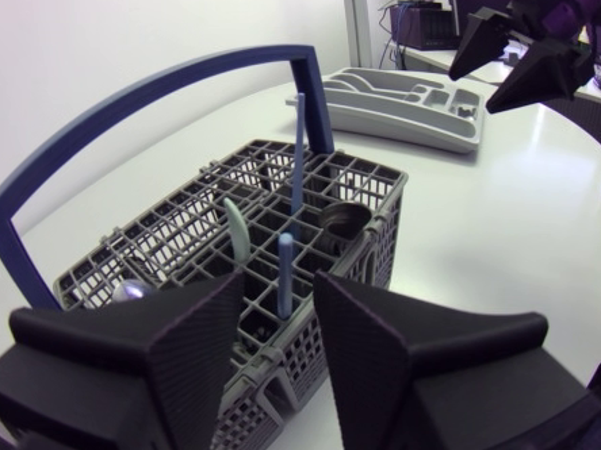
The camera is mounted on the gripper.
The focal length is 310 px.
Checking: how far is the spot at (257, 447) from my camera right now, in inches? 6.4 inches
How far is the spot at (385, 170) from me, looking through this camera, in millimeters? 205 millimeters
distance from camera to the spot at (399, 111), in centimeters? 51.6 centimeters
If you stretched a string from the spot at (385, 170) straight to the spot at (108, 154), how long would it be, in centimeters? 59.5 centimeters
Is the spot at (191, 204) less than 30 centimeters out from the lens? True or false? true
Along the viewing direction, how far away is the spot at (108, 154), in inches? 21.8 inches
